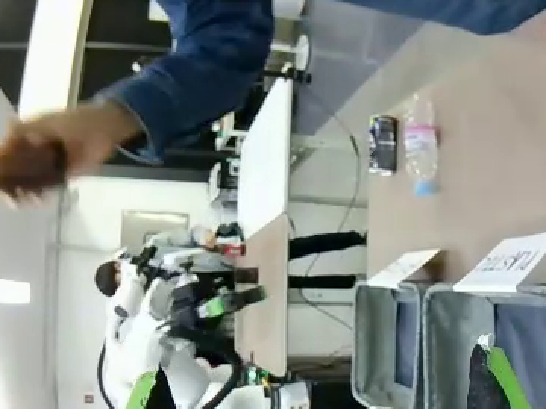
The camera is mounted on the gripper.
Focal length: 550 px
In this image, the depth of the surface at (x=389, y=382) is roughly 924 millimetres.
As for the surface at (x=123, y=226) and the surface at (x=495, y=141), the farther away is the surface at (x=123, y=226).
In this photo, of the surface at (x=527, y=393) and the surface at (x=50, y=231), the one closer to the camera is the surface at (x=527, y=393).
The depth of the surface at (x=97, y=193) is 4960 millimetres.
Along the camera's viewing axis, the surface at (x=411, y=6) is 632 millimetres out.
